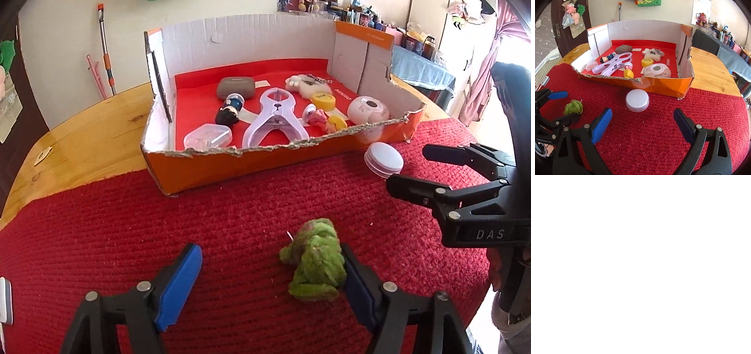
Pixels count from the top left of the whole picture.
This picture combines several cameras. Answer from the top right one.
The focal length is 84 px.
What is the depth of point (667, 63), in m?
0.212
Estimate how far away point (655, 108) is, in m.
0.132
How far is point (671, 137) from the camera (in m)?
0.099
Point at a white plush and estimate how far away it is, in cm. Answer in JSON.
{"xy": [653, 53], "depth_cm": 22.8}
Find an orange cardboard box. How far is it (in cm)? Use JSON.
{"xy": [660, 84], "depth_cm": 11.1}
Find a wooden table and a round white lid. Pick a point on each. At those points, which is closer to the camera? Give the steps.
Wooden table: pixel (709, 70), depth ≈ 21.3 cm
Round white lid: pixel (637, 100), depth ≈ 13.1 cm
Depths: 13.1 < 21.3
Answer: round white lid
